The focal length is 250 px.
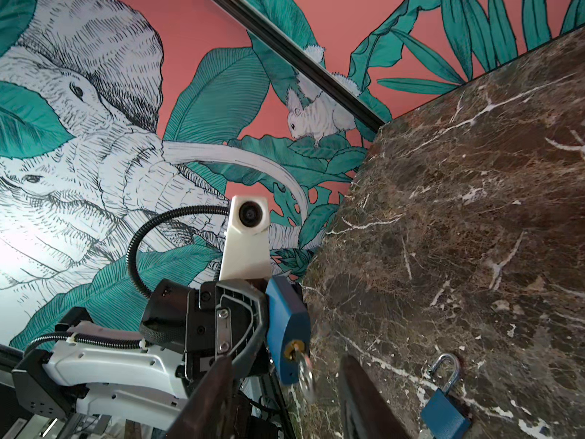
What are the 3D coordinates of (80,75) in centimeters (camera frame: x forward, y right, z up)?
(58.7, -51.3, 32.6)

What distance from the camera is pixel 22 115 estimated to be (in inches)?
21.87

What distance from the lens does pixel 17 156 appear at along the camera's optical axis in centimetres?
55.6

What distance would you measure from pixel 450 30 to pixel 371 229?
1.228 ft

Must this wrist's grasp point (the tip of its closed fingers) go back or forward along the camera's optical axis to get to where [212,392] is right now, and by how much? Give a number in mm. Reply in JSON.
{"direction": "back", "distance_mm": 23}

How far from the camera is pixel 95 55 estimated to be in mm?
595

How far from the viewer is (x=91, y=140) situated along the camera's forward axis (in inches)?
23.59

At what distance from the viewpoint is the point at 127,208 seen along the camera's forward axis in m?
0.630

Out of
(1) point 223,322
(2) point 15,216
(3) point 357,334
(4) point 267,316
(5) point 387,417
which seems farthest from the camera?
(2) point 15,216

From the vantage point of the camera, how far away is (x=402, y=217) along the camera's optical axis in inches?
18.78

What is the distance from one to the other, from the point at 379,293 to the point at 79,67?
825 mm

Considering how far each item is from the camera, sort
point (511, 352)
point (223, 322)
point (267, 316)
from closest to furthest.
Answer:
point (267, 316) < point (223, 322) < point (511, 352)

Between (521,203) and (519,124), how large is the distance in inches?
5.11

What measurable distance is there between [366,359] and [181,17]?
33.53 inches

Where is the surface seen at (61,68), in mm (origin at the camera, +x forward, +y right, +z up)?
(575, -550, 337)

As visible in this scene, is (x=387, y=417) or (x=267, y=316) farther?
(x=267, y=316)

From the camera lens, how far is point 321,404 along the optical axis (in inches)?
16.22

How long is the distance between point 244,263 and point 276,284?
0.101 metres

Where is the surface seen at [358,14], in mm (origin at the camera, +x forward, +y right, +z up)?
(549, 140, 411)

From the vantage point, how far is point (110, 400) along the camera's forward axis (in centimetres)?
33.4

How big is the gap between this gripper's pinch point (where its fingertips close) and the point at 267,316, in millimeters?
39

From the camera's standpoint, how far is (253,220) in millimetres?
223

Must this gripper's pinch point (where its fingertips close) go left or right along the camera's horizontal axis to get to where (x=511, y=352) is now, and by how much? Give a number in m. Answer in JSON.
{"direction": "right", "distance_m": 0.214}

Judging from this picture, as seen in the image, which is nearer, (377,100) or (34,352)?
(34,352)

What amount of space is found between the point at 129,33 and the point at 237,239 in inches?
27.57

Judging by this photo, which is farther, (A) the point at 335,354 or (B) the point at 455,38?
(B) the point at 455,38

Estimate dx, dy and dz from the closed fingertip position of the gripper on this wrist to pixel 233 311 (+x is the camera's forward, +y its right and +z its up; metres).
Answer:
(0.086, -0.039, -0.010)
